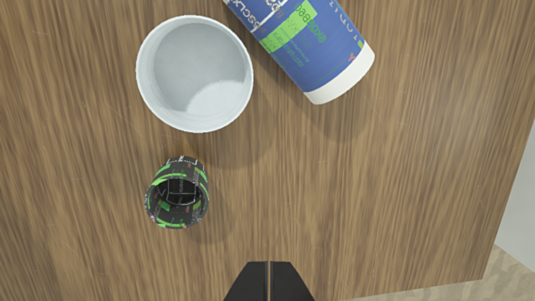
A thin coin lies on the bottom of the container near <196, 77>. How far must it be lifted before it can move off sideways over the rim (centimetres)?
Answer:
5 centimeters
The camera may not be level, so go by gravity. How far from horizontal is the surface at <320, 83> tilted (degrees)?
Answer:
39°
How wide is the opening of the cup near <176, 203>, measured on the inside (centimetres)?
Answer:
5 centimeters
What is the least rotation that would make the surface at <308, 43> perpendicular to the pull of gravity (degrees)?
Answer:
19°
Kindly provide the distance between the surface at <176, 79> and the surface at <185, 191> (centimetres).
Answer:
12 centimeters
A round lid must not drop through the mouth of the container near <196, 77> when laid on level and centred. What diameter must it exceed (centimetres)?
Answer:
8 centimeters
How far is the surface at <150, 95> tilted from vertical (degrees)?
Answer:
0°
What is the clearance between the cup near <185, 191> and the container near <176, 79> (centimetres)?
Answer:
4 centimeters
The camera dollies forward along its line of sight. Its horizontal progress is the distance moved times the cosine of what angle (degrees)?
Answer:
68°
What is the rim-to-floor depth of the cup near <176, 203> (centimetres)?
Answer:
5 centimeters
